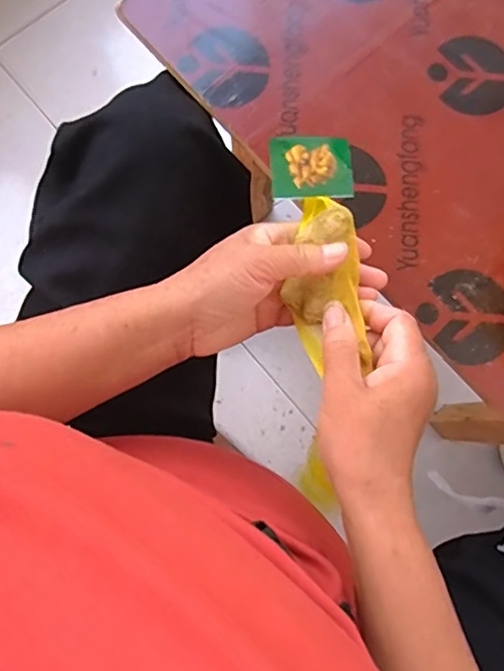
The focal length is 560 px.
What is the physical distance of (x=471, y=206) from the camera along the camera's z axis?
0.425 m

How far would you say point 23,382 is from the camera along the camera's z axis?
325 millimetres

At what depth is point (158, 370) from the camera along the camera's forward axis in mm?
360

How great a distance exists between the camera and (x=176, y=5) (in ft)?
1.452

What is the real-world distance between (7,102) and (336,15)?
69.1cm

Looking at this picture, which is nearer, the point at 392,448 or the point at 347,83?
the point at 392,448

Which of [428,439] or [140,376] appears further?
[428,439]

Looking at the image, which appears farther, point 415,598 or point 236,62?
point 236,62

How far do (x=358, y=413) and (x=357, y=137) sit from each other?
22.8 centimetres

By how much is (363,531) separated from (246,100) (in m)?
0.325

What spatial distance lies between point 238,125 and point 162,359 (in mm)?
198

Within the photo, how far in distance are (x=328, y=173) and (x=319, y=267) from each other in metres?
0.074

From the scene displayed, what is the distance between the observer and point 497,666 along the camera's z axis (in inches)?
16.53

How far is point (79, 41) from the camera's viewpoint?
0.939 meters

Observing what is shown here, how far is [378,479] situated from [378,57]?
0.333m

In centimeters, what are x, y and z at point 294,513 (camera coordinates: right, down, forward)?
(2.8, 11.8, 37.9)

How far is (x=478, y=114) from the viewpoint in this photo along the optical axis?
1.433 ft

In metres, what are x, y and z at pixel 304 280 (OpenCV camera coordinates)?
(0.035, -0.036, 0.364)

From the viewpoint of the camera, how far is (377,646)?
300mm

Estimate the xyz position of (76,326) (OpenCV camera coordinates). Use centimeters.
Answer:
(-10.4, -0.5, 33.3)

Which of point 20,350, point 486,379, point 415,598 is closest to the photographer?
point 415,598

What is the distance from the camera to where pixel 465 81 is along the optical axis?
0.441 metres

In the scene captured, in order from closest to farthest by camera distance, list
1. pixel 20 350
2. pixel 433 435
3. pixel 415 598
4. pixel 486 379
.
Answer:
pixel 415 598 → pixel 20 350 → pixel 486 379 → pixel 433 435
